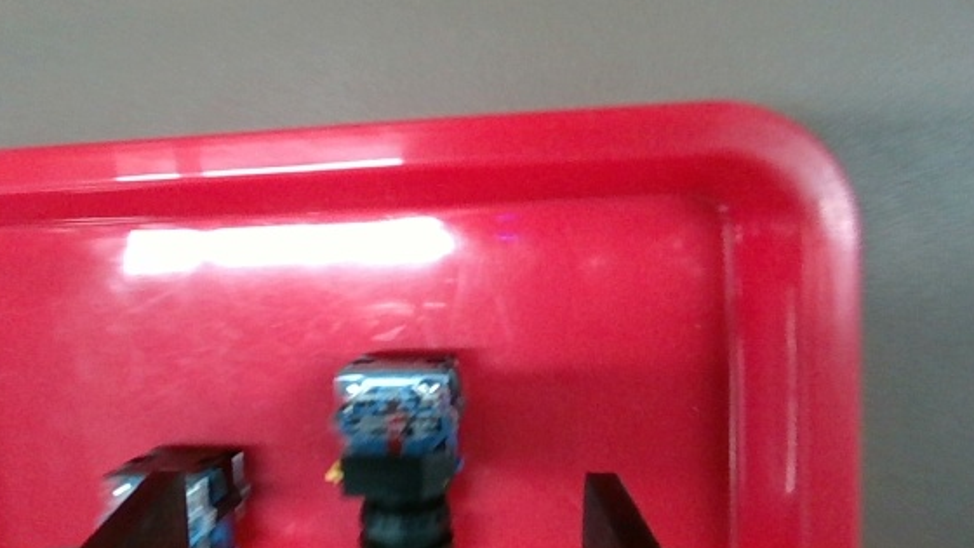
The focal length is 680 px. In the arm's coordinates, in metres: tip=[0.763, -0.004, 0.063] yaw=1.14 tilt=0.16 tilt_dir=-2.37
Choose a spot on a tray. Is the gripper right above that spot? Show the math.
Tray: pixel (597, 286)
Going straight down, the gripper lands at: (406, 473)
Offset right in the image ≈ 0.056 m
Offset up in the image ≈ 0.050 m
Image right, in the arm's axes = (cos(yaw), sin(yaw)) = (cos(1.14), sin(1.14)) = (0.418, 0.909)
Image up, in the arm's axes = (-sin(yaw), cos(yaw)) = (-0.909, 0.418)
Move = offset right × image right + offset up × image up = 0.056 × (0.418, 0.909) + 0.050 × (-0.909, 0.418) = (-0.022, 0.072) m
Goal = tip + move = (0.763, -0.004) + (-0.022, 0.072) = (0.741, 0.068) m
Length of the move = √((-0.022)² + 0.072²) = 0.075 m
Lined up (within 0.02 m)? 0.075 ≥ 0.02, so no
